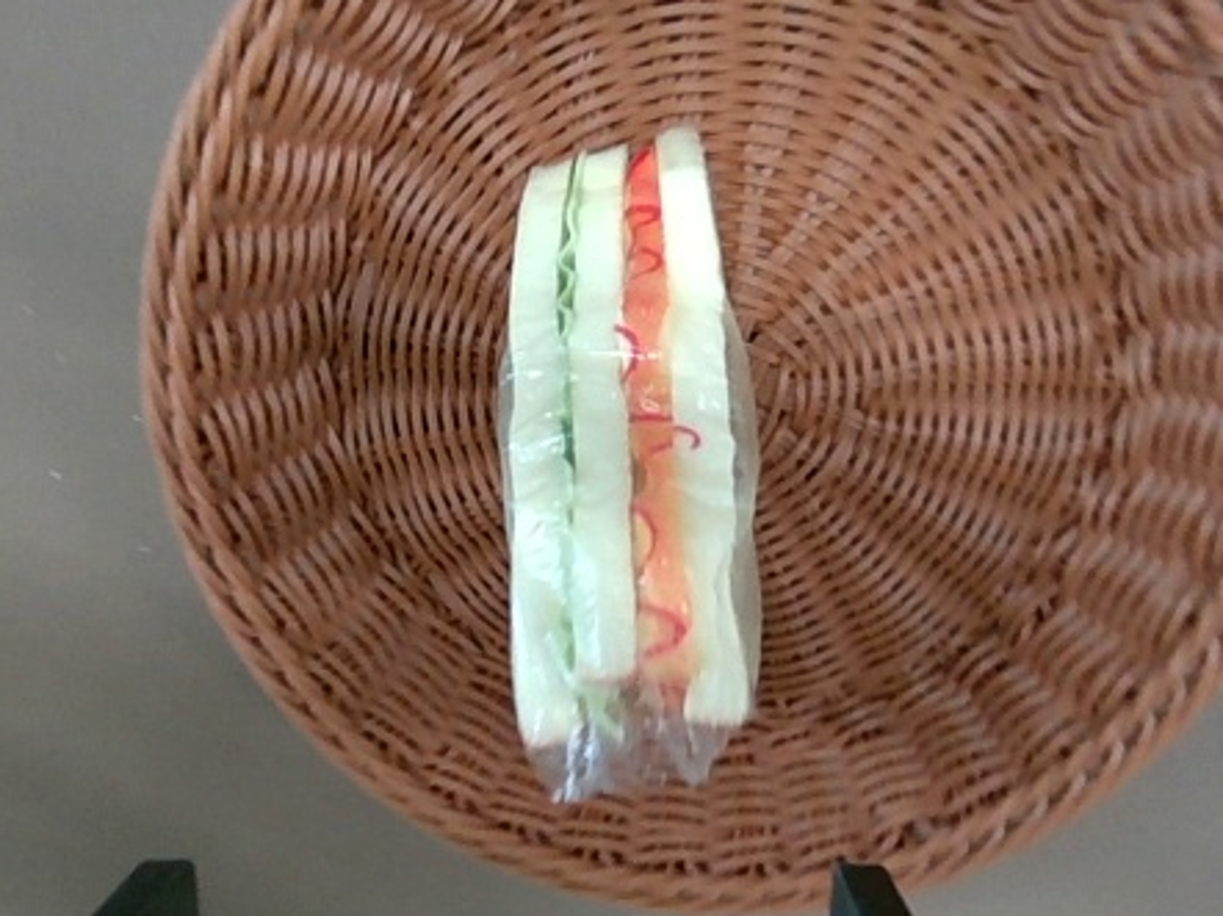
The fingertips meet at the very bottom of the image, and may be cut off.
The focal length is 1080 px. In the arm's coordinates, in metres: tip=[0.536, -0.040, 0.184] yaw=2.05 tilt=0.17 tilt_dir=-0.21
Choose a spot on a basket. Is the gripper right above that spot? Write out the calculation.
Basket: at (1038, 410)
Going straight down, the gripper lands at: (564, 732)
Offset right in the image ≈ 0.117 m
Offset up in the image ≈ 0.043 m
Image right, in the arm's axes = (cos(yaw), sin(yaw)) = (cos(2.05), sin(2.05)) = (-0.461, 0.887)
Image up, in the arm's axes = (-sin(yaw), cos(yaw)) = (-0.887, -0.461)
Move = offset right · image right + offset up · image up = 0.117 · (-0.461, 0.887) + 0.043 · (-0.887, -0.461) = (-0.092, 0.084) m
Goal = tip + move = (0.536, -0.040) + (-0.092, 0.084) = (0.444, 0.044) m
Length of the move = √((-0.092)² + 0.084²) = 0.125 m
Lined up (within 0.02 m)? 0.125 ≥ 0.02, so no
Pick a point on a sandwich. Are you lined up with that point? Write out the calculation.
Sandwich: at (635, 452)
Going straight down, the gripper lands at: (564, 732)
Offset right in the image ≈ 0.012 m
Offset up in the image ≈ 0.049 m
Image right, in the arm's axes = (cos(yaw), sin(yaw)) = (cos(2.05), sin(2.05)) = (-0.461, 0.887)
Image up, in the arm's axes = (-sin(yaw), cos(yaw)) = (-0.887, -0.461)
Move = offset right · image right + offset up · image up = 0.012 · (-0.461, 0.887) + 0.049 · (-0.887, -0.461) = (-0.049, -0.012) m
Goal = tip + move = (0.536, -0.040) + (-0.049, -0.012) = (0.487, -0.052) m
Length of the move = √((-0.049)² + (-0.012)²) = 0.050 m
Lined up (within 0.02 m)? 0.050 ≥ 0.02, so no
